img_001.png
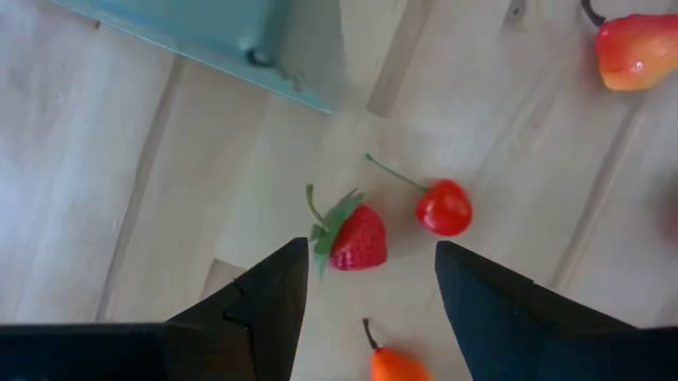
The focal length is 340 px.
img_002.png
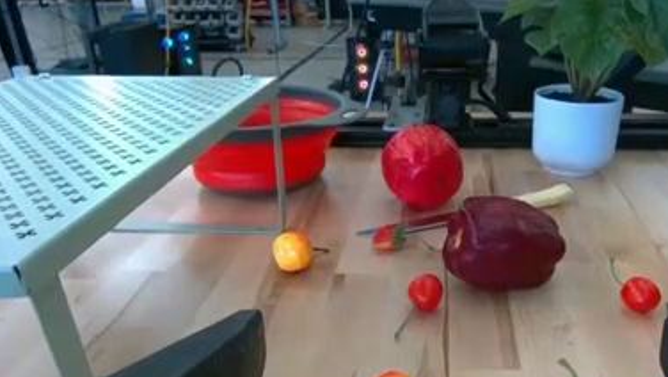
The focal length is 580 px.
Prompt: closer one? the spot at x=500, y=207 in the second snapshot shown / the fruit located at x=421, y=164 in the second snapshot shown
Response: The spot at x=500, y=207 in the second snapshot shown sits closer.

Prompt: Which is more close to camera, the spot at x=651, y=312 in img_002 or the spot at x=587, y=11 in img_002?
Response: It looks like the spot at x=651, y=312 in img_002 is nearer.

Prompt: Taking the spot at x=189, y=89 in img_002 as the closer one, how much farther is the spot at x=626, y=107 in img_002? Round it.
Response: I'd say 17 inches.

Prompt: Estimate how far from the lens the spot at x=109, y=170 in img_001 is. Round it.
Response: About 7 inches from the camera.

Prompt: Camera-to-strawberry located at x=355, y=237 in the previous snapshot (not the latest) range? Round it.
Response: The depth is 6 inches.

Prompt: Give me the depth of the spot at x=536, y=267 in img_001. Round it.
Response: That's 7 inches.

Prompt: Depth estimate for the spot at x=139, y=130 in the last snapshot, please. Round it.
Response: It's 13 inches away.

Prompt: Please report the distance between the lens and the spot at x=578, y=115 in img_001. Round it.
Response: It's roughly 6 inches from the lens.

